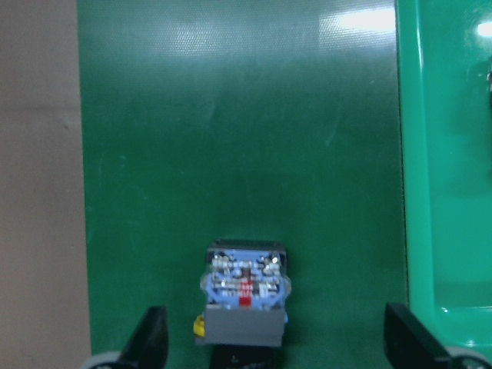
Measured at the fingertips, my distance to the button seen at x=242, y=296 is 0.027 m.
